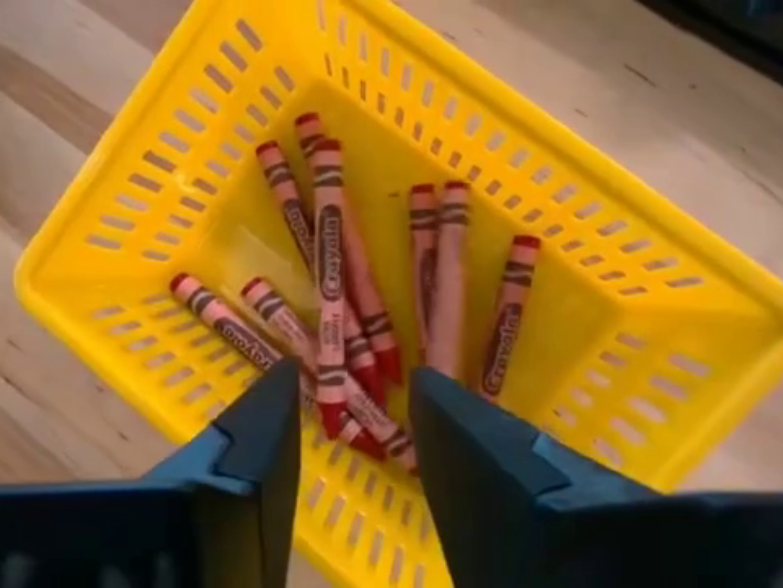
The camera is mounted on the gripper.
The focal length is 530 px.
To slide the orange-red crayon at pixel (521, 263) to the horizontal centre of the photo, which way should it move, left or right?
left

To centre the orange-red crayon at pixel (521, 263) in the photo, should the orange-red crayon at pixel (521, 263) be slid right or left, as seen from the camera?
left

